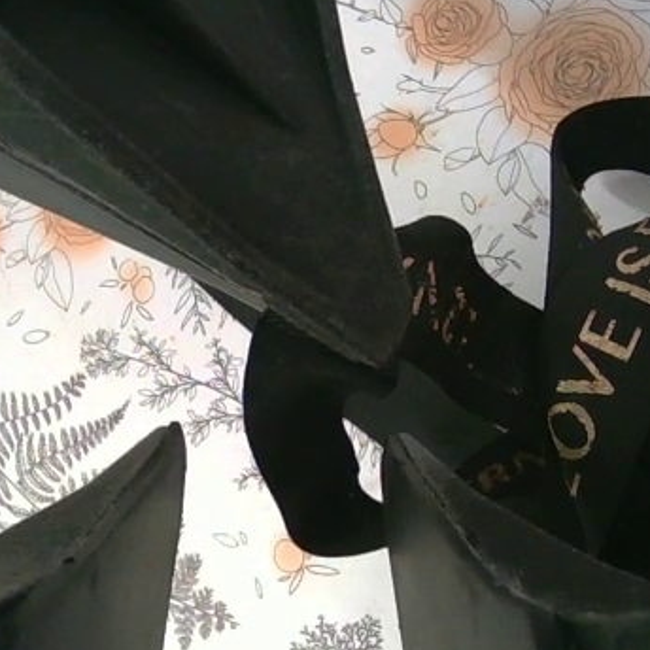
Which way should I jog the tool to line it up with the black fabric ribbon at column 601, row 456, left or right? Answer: right
